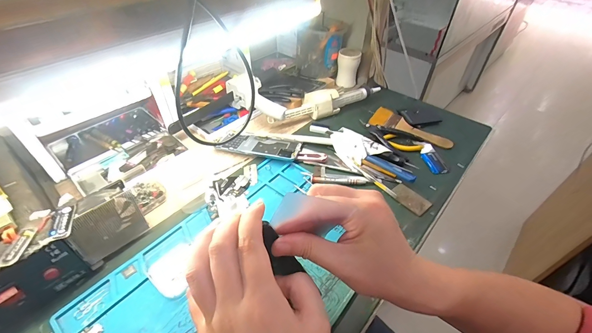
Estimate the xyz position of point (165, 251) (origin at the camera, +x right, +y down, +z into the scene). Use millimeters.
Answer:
(-174, 114, 382)

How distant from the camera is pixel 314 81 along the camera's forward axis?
715 millimetres

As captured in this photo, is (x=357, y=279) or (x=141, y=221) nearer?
(x=357, y=279)

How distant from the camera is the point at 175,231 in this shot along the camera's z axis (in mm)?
410

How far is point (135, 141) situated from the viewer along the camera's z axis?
528 millimetres

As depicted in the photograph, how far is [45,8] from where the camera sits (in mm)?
228

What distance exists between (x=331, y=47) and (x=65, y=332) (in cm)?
67.9

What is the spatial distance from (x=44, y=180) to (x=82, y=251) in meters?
0.207

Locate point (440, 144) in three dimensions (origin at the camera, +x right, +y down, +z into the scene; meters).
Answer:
(0.282, -0.043, 0.557)

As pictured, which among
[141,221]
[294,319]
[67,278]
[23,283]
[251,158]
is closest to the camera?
[294,319]

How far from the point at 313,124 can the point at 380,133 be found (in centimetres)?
13.5

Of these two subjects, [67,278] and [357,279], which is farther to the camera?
[67,278]

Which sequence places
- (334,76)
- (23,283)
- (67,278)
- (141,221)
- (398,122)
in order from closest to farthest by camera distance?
(23,283) < (67,278) < (141,221) < (398,122) < (334,76)

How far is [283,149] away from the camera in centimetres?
53.7

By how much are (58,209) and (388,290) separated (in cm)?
36.0

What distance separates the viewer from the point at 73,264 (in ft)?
1.111

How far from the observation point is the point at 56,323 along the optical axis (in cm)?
32.1

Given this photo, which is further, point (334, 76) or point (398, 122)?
point (334, 76)

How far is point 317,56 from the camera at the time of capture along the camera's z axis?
687 millimetres

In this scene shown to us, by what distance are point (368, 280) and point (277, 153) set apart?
0.341 metres

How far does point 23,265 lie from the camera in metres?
0.292

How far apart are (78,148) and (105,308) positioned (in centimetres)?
32.9

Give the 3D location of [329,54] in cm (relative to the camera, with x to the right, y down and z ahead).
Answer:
(8.0, -26.7, 68.3)
